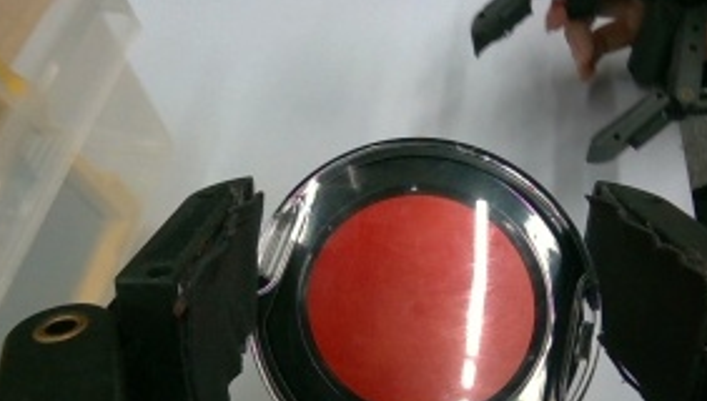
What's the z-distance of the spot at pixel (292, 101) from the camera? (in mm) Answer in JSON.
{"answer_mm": 390}
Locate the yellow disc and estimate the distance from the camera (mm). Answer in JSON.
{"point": null, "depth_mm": null}
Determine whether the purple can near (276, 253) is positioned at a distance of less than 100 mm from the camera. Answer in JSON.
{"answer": null}
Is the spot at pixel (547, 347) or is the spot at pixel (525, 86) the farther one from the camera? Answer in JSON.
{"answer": "spot at pixel (525, 86)"}
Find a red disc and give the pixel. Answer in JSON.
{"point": [419, 304]}
